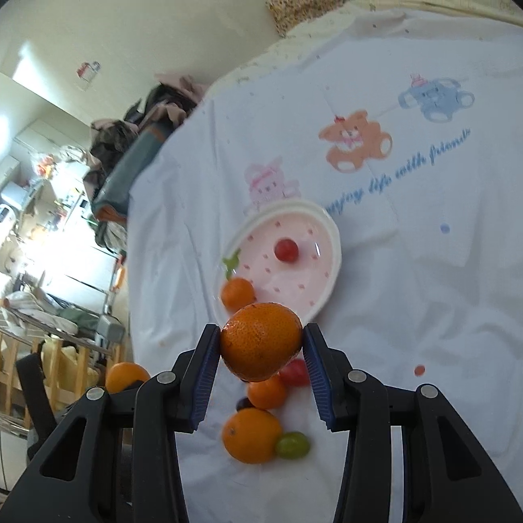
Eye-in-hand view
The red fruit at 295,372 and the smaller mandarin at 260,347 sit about 14.8cm from each other.
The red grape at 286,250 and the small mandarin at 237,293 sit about 8.3cm from each other.
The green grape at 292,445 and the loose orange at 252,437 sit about 4.0cm from each other.
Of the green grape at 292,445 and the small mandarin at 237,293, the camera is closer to the green grape.
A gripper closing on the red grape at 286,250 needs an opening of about 3.3cm.
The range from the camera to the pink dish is 31.1cm.
